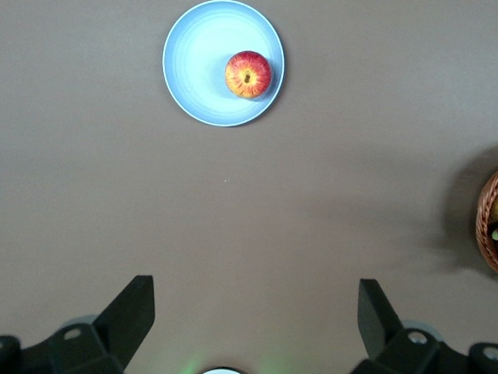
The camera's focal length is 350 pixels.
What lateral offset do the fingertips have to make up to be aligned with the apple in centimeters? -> Left 3.4 cm
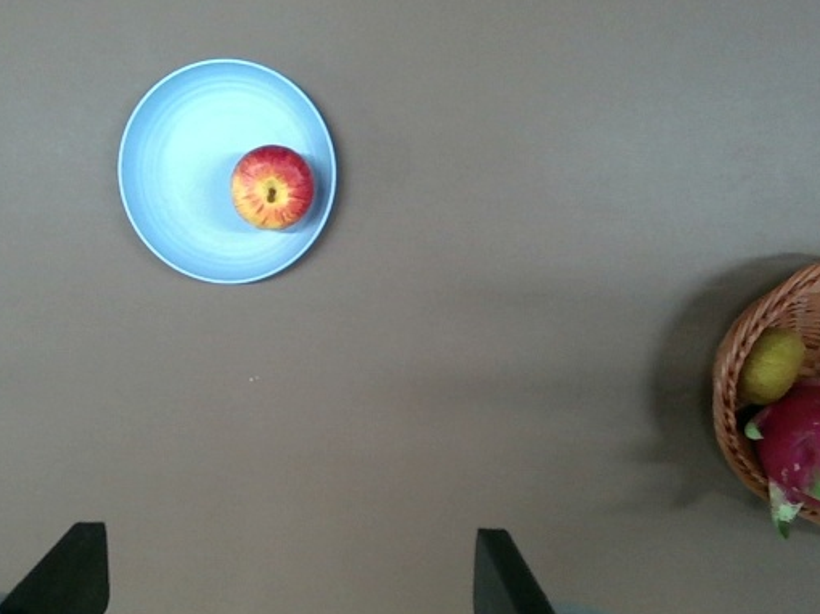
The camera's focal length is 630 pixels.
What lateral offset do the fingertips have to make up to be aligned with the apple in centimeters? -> Left 4.1 cm
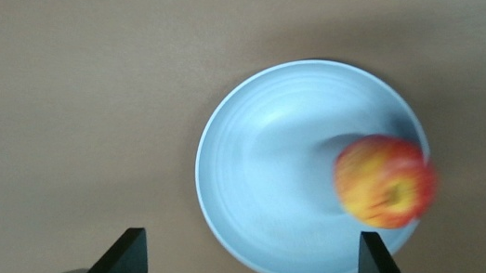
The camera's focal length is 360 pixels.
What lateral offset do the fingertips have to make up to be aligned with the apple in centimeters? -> Right 8.8 cm
